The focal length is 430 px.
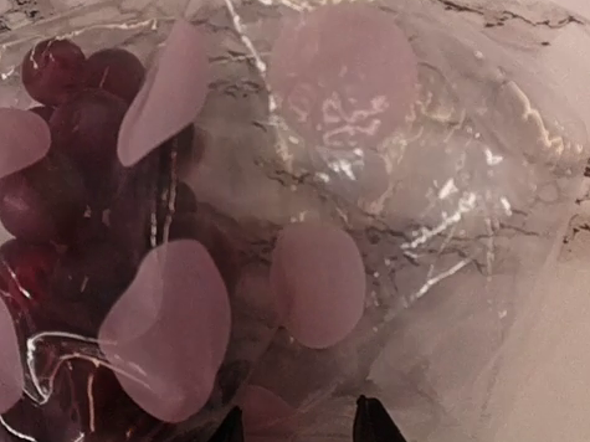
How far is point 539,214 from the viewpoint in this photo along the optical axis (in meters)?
0.10

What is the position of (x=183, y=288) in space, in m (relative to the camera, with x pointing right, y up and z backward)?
(-0.019, -0.012, -0.073)

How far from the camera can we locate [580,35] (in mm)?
105

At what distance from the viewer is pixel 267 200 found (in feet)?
0.37

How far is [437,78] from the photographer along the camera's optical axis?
11.1 cm

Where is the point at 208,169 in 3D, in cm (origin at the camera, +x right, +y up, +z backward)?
(-2.3, 1.4, -11.2)

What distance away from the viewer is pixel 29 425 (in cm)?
6.6

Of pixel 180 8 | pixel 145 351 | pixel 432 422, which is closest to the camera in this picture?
pixel 145 351

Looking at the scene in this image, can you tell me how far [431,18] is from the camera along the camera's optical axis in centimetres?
11.3

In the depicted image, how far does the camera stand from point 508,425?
101mm

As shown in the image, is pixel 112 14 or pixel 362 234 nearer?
pixel 362 234

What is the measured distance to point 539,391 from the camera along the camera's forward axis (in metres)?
0.10

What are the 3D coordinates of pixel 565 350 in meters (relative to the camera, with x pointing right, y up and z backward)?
(0.076, -0.037, -0.100)

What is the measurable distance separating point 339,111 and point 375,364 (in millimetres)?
68

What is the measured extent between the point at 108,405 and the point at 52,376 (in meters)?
0.01

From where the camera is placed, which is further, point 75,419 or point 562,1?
point 562,1

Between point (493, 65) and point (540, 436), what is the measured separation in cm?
10.8

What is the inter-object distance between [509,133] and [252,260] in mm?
78

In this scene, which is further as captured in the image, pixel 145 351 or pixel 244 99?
pixel 244 99

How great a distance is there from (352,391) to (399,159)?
6.3 centimetres

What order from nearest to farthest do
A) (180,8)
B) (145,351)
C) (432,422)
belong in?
(145,351) → (432,422) → (180,8)

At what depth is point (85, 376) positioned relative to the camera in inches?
2.74

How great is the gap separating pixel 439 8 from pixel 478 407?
115 mm
